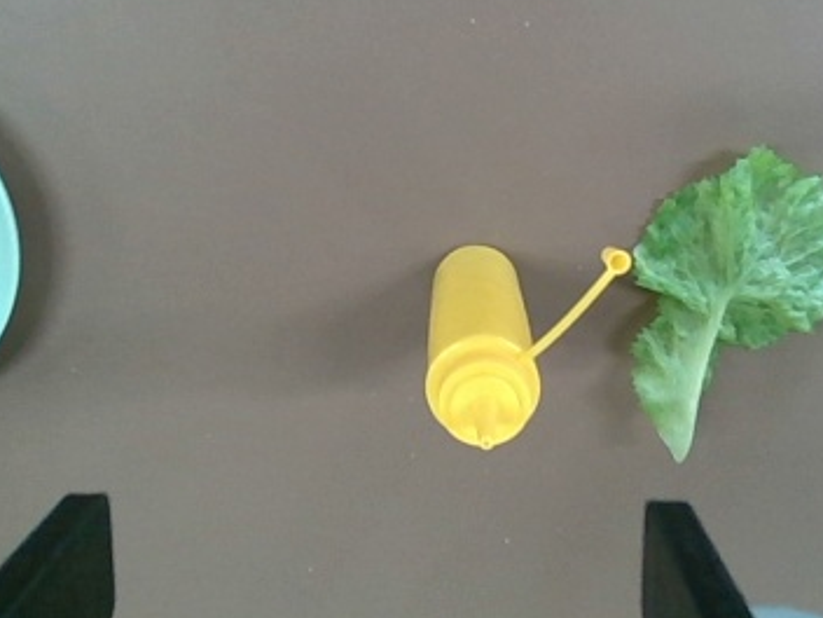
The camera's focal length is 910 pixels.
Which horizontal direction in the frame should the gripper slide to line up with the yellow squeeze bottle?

Right

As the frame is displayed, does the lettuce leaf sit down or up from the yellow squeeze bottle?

Up

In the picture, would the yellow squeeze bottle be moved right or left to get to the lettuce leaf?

Right

